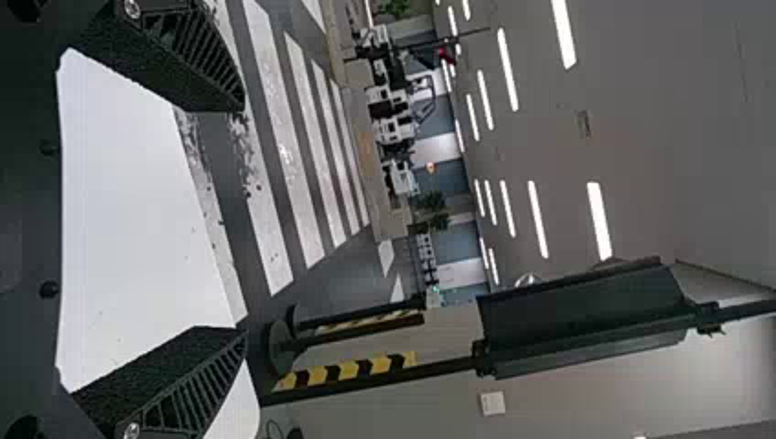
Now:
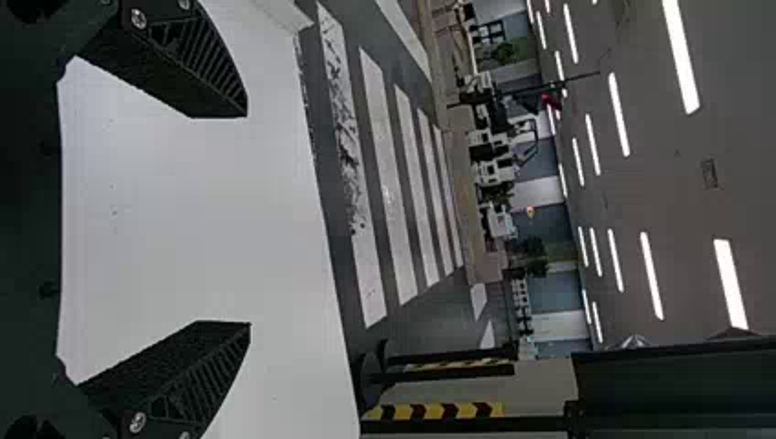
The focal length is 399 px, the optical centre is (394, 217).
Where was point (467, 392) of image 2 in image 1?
[380, 346]
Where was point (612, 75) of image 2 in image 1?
[501, 31]
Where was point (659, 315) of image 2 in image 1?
[545, 255]
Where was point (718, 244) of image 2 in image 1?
[590, 187]
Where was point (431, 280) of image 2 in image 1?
[337, 241]
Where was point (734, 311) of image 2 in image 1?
[603, 248]
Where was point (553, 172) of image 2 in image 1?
[450, 129]
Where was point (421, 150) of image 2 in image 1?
[319, 105]
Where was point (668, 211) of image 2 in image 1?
[551, 160]
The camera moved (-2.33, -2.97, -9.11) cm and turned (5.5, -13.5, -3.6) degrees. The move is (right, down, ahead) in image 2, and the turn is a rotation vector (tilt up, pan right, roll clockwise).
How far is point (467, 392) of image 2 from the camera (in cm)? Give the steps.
Match in image 1: (380, 346)
Lens distortion: small
Without the rotation = (380, 346) rotated by (-5.5, 13.5, 3.6) degrees = (466, 395)
Parallax in y = 395 − 392 = 3 px, too small to triangulate
Depth ≈ 256.7 cm
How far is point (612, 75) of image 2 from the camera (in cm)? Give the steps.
Match in image 1: (501, 31)
Lens distortion: small
Without the rotation = (501, 31) rotated by (-5.5, 13.5, 3.6) degrees = (615, 70)
Parallax in y = 70 − 75 = -5 px, too small to triangulate
Depth ≈ 587.4 cm
